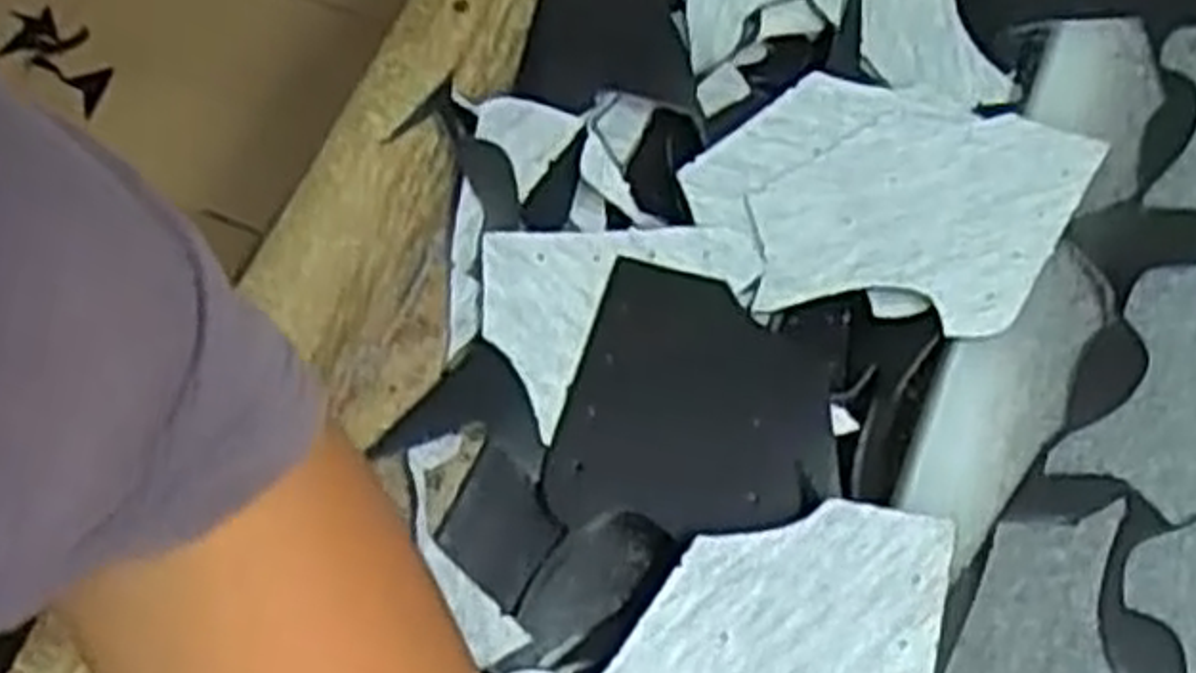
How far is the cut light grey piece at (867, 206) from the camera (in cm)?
49.9
